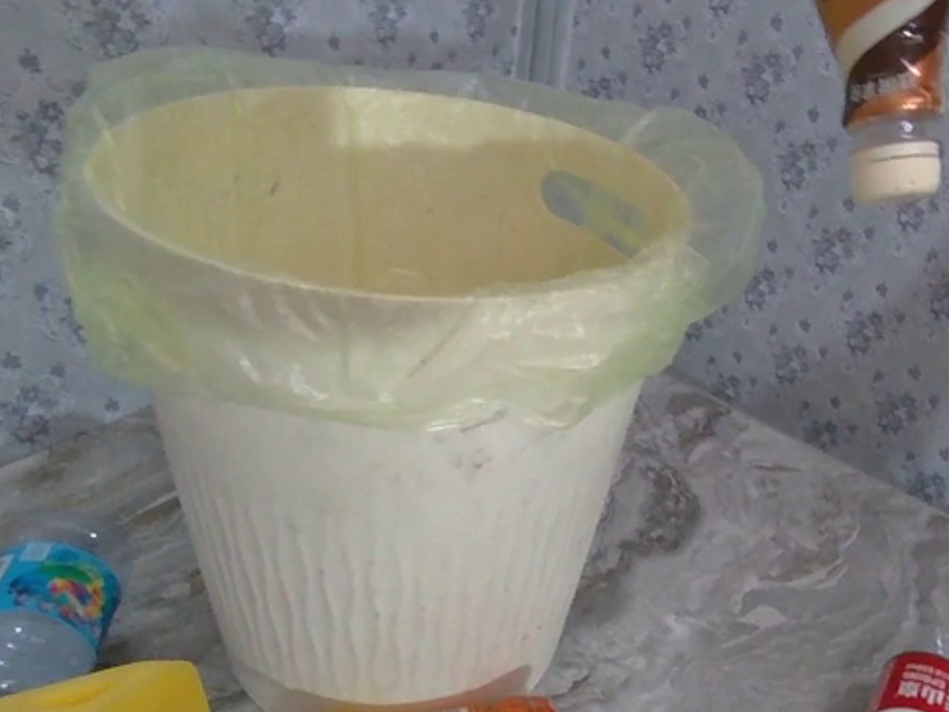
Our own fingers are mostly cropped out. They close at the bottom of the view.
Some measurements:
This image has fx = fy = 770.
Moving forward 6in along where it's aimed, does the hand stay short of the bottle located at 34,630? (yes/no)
yes
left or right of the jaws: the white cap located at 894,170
right
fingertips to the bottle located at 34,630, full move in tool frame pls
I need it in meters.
0.292m to the left, then 0.204m down, then 0.242m forward
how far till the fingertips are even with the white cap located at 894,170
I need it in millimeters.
228mm
